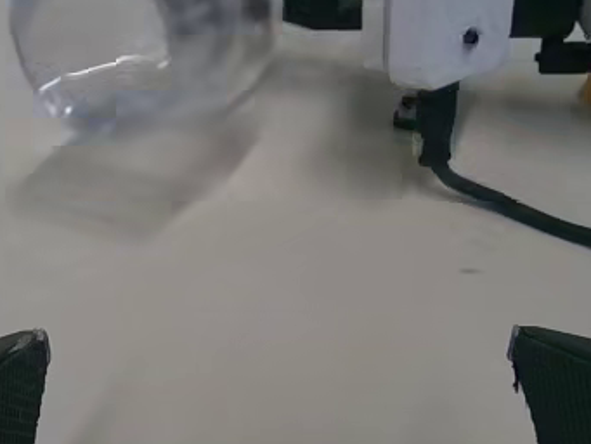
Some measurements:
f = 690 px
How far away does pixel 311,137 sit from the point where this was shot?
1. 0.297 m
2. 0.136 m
1.
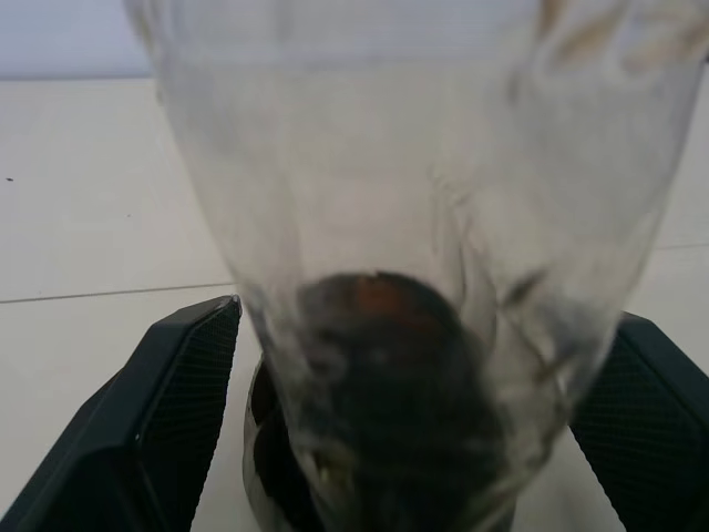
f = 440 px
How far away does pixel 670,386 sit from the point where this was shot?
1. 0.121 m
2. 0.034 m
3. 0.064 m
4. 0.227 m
3.
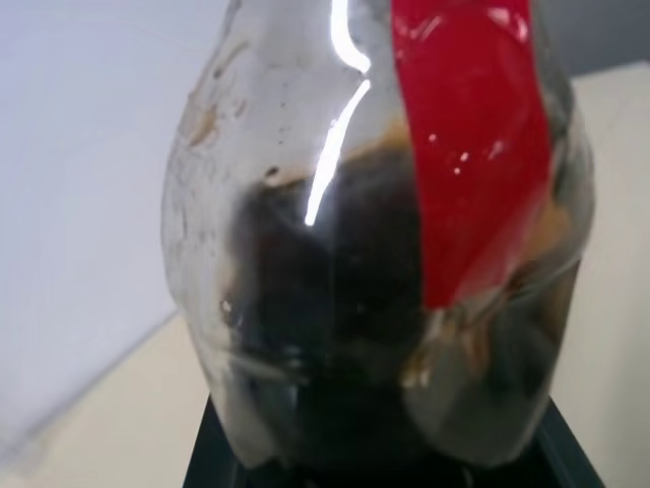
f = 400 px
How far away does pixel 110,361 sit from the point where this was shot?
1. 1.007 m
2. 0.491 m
2.
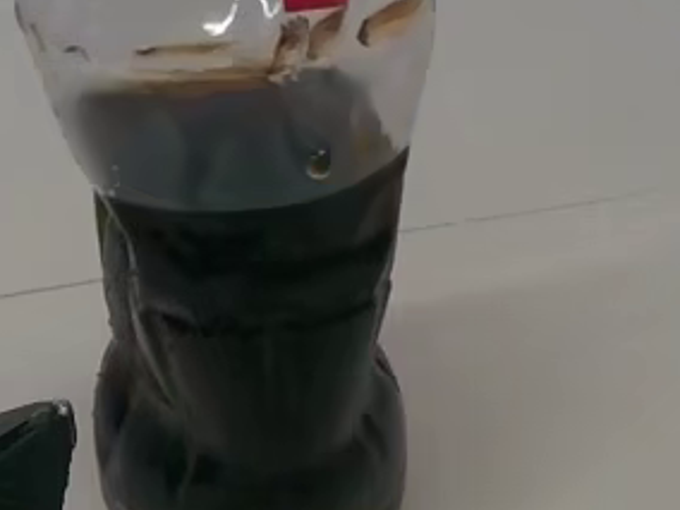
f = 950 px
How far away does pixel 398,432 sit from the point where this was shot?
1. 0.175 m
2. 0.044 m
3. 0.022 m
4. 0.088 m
1.
